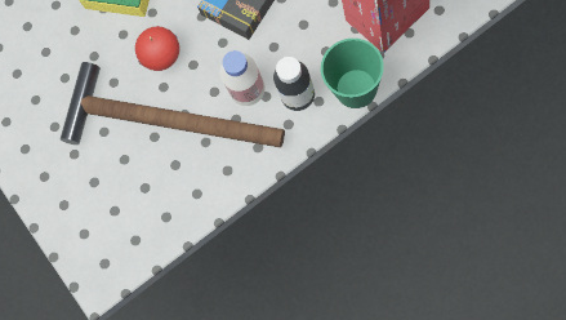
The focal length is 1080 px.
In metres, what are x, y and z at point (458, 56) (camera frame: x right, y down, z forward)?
(0.330, -0.196, 2.045)

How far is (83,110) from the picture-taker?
1435 millimetres

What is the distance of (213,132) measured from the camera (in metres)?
1.402

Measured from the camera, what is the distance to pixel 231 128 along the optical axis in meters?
1.395

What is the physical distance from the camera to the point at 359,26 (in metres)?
1.412

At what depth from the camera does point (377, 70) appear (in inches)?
54.05

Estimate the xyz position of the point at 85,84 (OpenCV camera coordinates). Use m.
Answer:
(-0.265, -0.101, 1.441)

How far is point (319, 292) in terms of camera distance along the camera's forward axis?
195.4 centimetres

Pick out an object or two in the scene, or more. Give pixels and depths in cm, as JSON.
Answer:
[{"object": "bottle", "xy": [294, 84], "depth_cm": 134.2}]

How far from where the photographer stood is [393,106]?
6.674ft

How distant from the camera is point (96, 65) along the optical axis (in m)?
1.452
